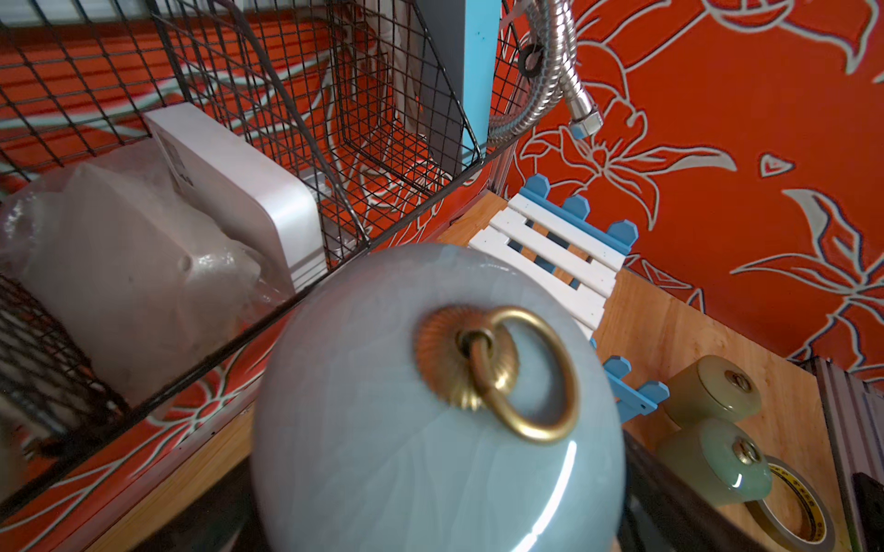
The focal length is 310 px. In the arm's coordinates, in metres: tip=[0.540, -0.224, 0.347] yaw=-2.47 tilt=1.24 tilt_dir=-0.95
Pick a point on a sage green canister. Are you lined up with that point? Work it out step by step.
Sage green canister: at (710, 453)
Spot straight below the gripper: (402, 544)
Error right in the image ≈ 0.341 m
Error up in the image ≈ 0.072 m
Image right, in the arm's axes = (cos(yaw), sin(yaw)) = (cos(-2.47), sin(-2.47)) = (-0.783, -0.622)
Image up, in the arm's axes = (-sin(yaw), cos(yaw)) = (0.622, -0.783)
Move = error right * image right + error up * image up = 0.341 * (-0.783, -0.622) + 0.072 * (0.622, -0.783) = (-0.222, -0.268) m
Goal = tip + move = (0.540, -0.224) + (-0.222, -0.268) = (0.318, -0.492) m
Distance to move = sqrt((-0.222)^2 + (-0.268)^2) = 0.348 m
Lined up (within 0.02 m)? 0.348 >= 0.02, so no
